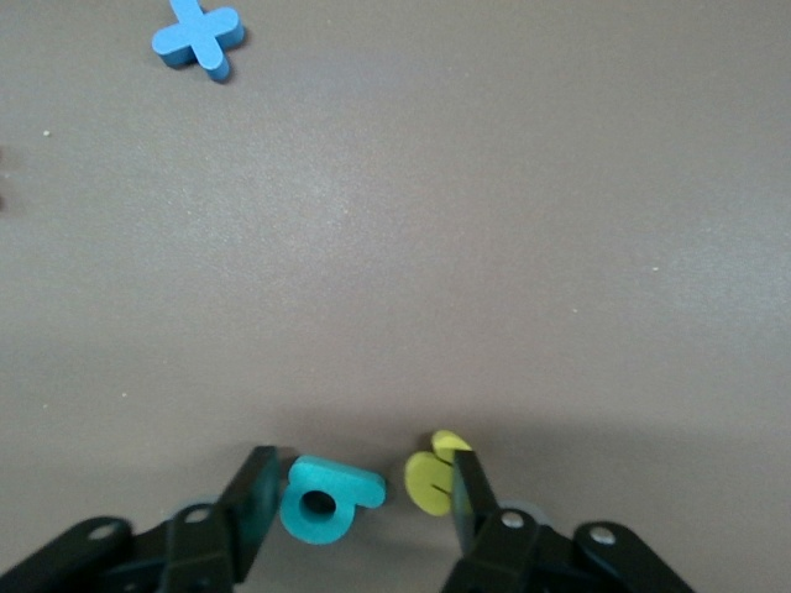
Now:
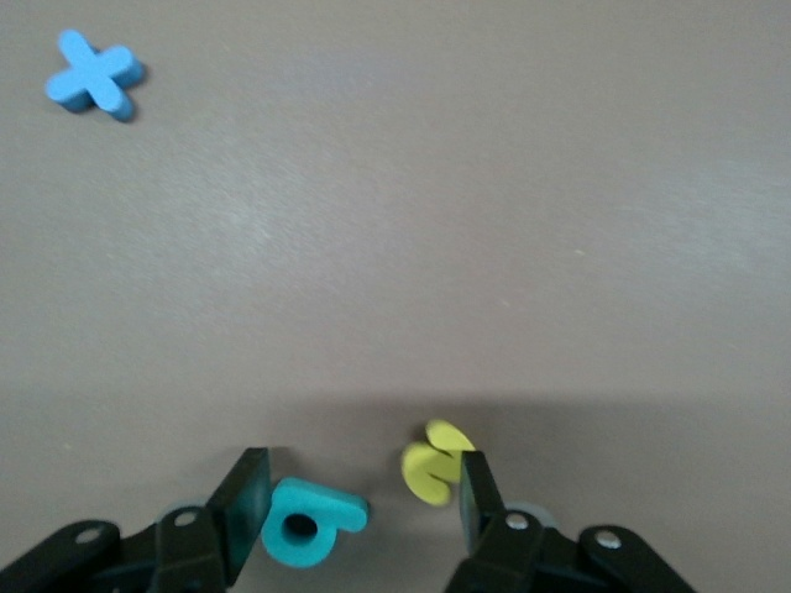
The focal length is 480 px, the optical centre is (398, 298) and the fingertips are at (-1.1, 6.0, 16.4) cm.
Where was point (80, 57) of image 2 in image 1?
[189, 13]
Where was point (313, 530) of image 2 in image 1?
[331, 508]
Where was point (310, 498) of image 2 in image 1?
[328, 474]
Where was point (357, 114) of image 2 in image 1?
[450, 103]
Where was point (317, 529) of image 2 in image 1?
[335, 505]
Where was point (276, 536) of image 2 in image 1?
[294, 513]
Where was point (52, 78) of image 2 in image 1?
[159, 31]
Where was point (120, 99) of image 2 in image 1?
[220, 59]
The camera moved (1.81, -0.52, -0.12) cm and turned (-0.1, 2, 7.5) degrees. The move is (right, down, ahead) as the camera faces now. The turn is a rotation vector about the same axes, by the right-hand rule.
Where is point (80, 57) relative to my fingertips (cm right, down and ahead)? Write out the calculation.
Same point in image 1: (189, 13)
Lens distortion: small
With the camera's turn undone = (189, 13) rotated by (0.1, -2, -7.5) degrees = (132, 38)
Parallax in x = 132 - 80 = 52 px
Pixels from centre = 132 - 398 = -266 px
Depth = (focal length * move right - pixels from centre * move ahead) / parallax = (480 * 1.81 - (-266) * (-0.12)) / 52 = (868.8 - 31.92) / 52 = 836.88 / 52 = 16.1 cm
Right of the camera ≈ -10.8 cm
Down from the camera ≈ -8.2 cm
From the fingertips = (right, down, depth) - fingertips = (-10.8, -8.2, 16.1) - (-1.1, 6.0, 16.4) = (-9.7, -14.2, -0.3) cm
Would closing now pinch that exact spot? no
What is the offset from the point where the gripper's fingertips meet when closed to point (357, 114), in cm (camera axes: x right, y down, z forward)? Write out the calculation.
Same point in image 1: (450, 103)
Lens distortion: small
With the camera's turn undone = (450, 103) rotated by (0.1, -2, -7.5) degrees = (407, 98)
Parallax in x = 407 - 357 = 50 px
Pixels from centre = 407 - 398 = 9 px
Depth = (focal length * move right - pixels from centre * move ahead) / parallax = (480 * 1.81 - 9 * (-0.12)) / 50 = (868.8 - (-1.08)) / 50 = 869.88 / 50 = 17.4 cm
Right of the camera = (x - centre x) * depth / focal length = (357 - 398) * 17.4 / 480 = -1.5 cm
Down from the camera = (y - centre y) * depth / focal length = (114 - 298) * 17.4 / 480 = -6.7 cm
From the fingertips = (right, down, depth) - fingertips = (-1.5, -6.7, 17.4) - (-1.1, 6.0, 16.4) = (-0.4, -12.7, 1.0) cm
Would closing now pinch that exact spot? no
